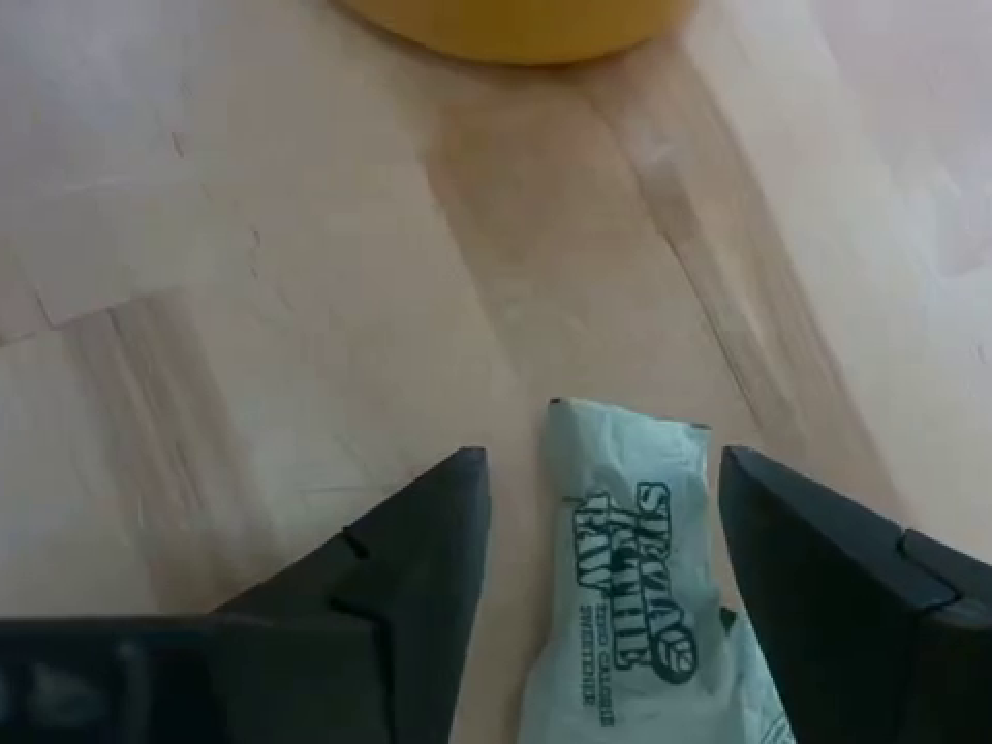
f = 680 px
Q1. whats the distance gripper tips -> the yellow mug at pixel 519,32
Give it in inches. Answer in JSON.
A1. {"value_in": 3}

